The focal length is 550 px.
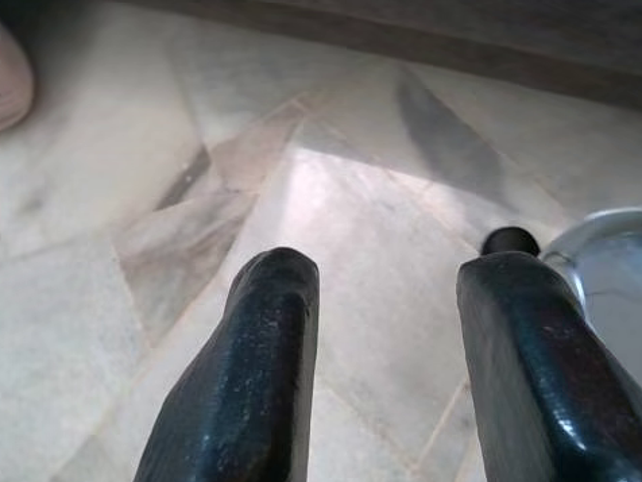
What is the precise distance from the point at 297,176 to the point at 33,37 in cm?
48.5

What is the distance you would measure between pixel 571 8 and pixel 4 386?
0.774 m

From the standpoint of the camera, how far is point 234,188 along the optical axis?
678 millimetres

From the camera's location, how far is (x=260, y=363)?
6.3 cm

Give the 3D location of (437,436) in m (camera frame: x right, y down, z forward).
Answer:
(0.128, 0.216, 0.595)

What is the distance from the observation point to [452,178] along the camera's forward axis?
2.022 feet

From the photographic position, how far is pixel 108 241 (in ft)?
2.337

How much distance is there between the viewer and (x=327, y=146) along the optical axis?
0.652m

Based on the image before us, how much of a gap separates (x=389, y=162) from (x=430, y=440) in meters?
0.317

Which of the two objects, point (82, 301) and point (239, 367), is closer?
point (239, 367)

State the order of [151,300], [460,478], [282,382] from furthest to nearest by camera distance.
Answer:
[151,300] > [460,478] > [282,382]

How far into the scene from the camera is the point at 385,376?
2.011ft

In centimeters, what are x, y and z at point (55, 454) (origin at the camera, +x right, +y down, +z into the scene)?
(-33.6, 27.1, 70.6)

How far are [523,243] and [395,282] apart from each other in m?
0.148

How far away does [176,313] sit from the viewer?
0.680 meters

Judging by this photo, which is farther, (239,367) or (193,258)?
(193,258)

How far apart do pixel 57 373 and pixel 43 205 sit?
22.1 cm

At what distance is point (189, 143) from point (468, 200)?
0.356m

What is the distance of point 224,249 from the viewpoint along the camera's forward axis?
672mm

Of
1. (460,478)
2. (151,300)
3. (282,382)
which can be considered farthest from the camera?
(151,300)

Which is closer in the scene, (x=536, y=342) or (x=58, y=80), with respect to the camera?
(x=536, y=342)

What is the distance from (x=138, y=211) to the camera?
27.84 inches

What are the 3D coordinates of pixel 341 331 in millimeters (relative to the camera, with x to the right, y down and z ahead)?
(24, 104, 629)
